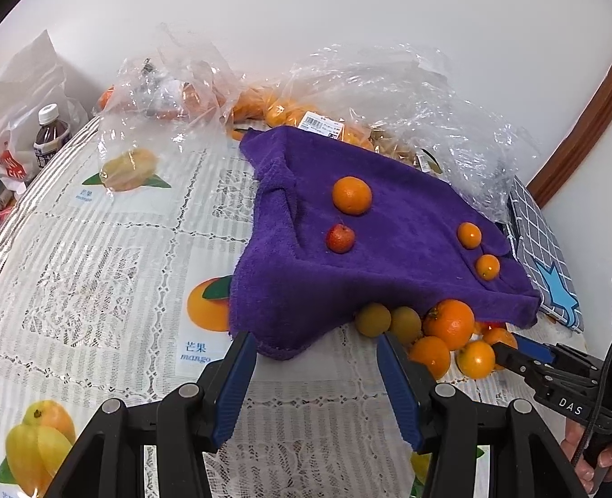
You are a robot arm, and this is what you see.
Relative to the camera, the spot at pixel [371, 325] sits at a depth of 0.178 meters.
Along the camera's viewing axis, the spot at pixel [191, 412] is 0.064 meters out.
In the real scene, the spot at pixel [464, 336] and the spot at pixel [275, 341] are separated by 0.143 meters, point to point.
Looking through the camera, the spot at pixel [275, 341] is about 0.150 meters away.
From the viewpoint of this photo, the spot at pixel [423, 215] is 0.337 meters away.
